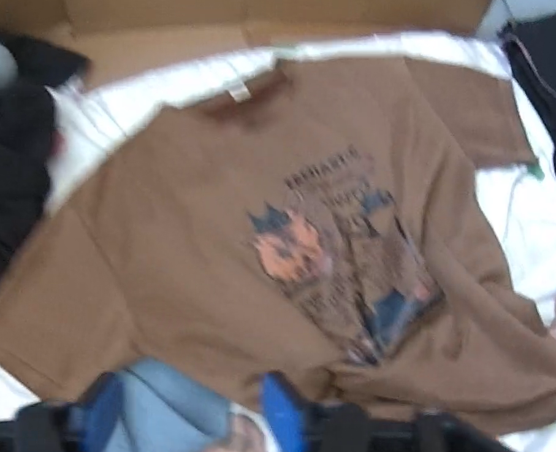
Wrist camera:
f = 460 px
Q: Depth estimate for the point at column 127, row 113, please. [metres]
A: 0.592 metres.
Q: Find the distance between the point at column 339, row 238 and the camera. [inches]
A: 21.4 inches.
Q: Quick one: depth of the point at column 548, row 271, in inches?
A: 22.4 inches.
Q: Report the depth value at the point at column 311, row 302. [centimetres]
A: 50.6 centimetres.
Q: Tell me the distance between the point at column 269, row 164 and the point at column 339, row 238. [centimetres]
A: 13.0 centimetres.
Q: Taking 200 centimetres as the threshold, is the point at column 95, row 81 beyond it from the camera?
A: No.
